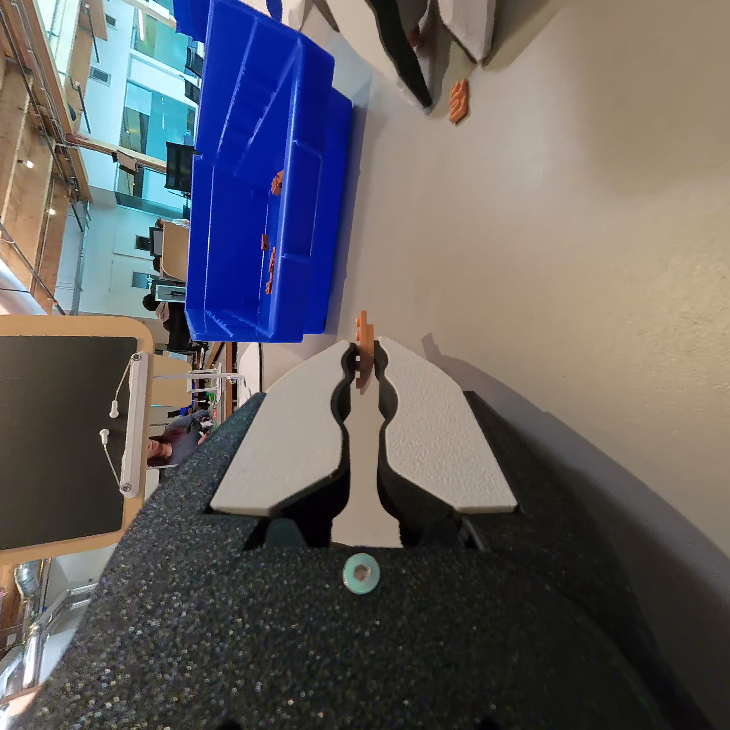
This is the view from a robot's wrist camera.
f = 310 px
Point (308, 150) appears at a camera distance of 0.21 metres.
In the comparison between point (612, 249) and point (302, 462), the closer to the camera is point (302, 462).
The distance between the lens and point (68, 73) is 4.74 metres.
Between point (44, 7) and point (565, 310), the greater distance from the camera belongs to point (44, 7).
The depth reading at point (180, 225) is 1.84 metres.
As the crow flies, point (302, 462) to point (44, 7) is 7.94 metres.
